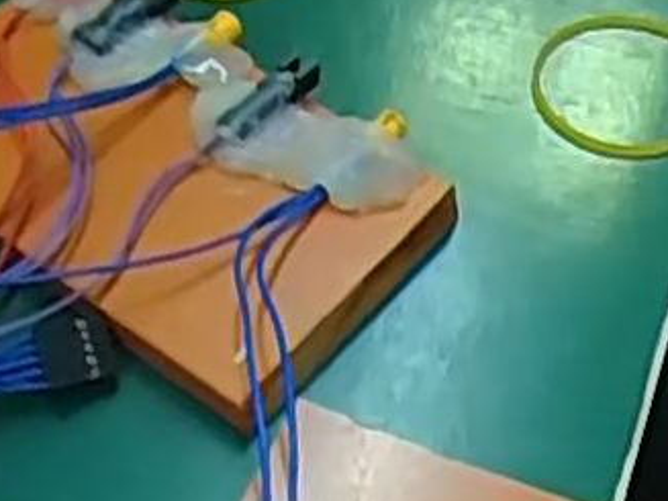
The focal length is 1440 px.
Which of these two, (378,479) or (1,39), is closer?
(378,479)

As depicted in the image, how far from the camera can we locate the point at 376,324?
0.986 feet

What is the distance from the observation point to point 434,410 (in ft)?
0.950

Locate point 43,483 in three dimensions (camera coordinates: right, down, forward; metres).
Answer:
(-0.055, 0.044, 0.277)

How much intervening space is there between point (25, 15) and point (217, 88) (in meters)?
0.053

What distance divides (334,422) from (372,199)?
5.4 centimetres

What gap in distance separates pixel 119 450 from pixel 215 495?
2.2cm

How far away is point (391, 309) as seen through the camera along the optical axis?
0.303 metres

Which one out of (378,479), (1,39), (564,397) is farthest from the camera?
(1,39)

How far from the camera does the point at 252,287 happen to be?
27.6cm

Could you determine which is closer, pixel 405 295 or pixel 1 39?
pixel 405 295

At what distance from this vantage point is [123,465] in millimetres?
283

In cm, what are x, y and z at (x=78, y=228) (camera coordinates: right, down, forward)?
(-5.5, -0.5, 30.9)

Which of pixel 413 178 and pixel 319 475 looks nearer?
pixel 319 475

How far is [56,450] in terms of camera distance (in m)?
0.285

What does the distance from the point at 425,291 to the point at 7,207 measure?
91mm

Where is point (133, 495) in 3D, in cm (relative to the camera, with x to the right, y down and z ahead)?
(-3.8, 4.7, 27.7)

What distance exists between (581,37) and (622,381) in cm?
9.0

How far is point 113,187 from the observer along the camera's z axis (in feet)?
1.037

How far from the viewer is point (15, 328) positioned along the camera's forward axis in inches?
11.27

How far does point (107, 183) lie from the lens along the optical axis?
316 mm

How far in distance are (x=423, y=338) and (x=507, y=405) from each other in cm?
2.2

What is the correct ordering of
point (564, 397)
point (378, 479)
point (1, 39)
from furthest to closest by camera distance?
1. point (1, 39)
2. point (564, 397)
3. point (378, 479)
